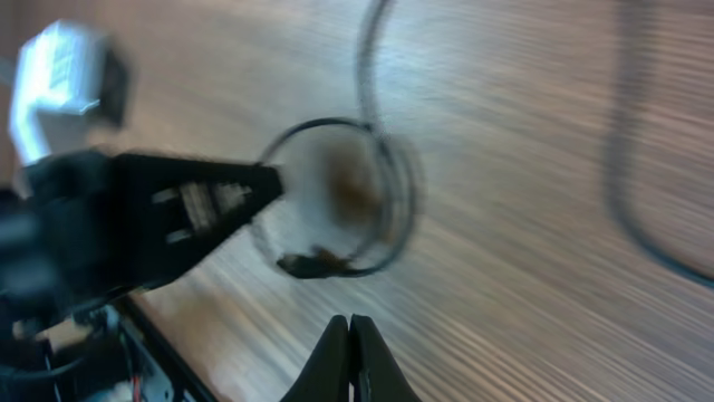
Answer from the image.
how far away is the spot at pixel (499, 44) from the camera in this shot
Tell me briefly.
19.1 cm.

Tell which is farther away: the spot at pixel (196, 76) or the spot at pixel (424, 38). Tell me briefly.
Looks like the spot at pixel (196, 76).

From where this photo was taken, how far away is the spot at pixel (644, 294)? Tell me briefly.
Estimated at 16.4 cm.

Tell me the distance between the camera and the spot at pixel (585, 228). Tell me briefly.
The depth is 17.6 cm.

How much distance separates the camera from the spot at pixel (378, 361)? Tell me briefly.
I'd say 6.8 cm.

Checking: how far is the spot at pixel (657, 97) from my camera right now? Tell me briefly.
Approximately 15.7 cm.

